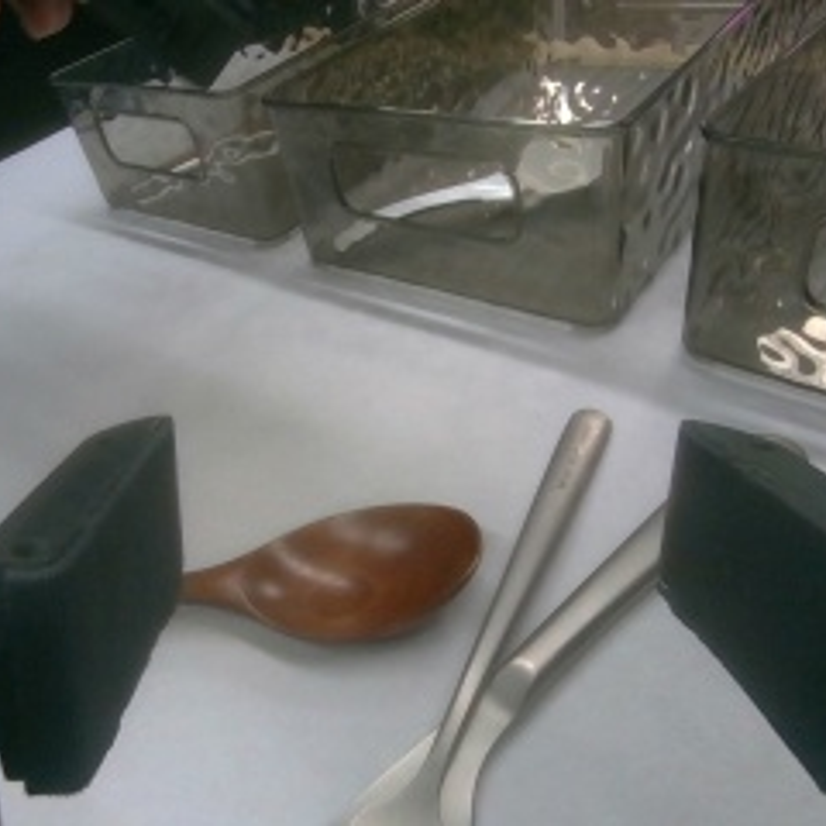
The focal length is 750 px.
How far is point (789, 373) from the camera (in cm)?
22.9
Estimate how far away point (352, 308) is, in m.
0.318
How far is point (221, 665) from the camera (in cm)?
20.0
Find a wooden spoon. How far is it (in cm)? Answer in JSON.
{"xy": [356, 576], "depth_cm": 19.2}
